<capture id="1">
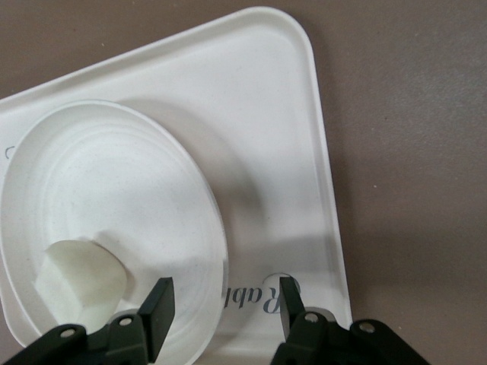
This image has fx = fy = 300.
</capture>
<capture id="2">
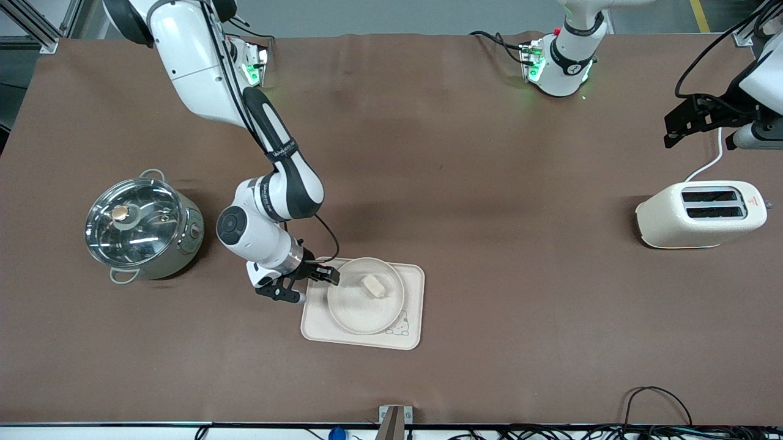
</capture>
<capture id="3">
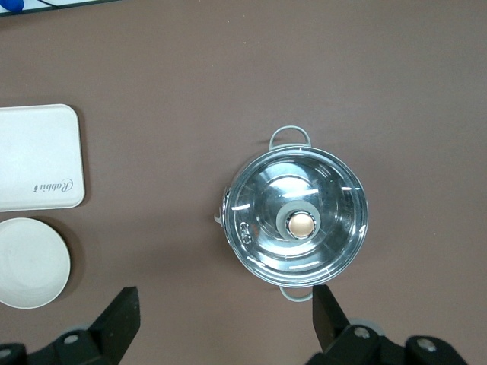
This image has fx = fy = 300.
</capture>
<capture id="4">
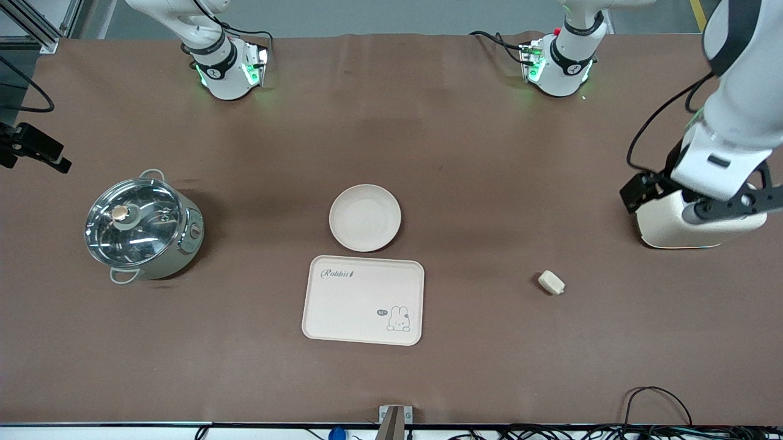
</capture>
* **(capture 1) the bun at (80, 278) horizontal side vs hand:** left
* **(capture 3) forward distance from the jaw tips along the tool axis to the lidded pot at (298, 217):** 28.1 cm
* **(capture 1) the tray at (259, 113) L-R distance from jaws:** 2.0 cm right
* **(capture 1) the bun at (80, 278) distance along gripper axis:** 3.1 cm
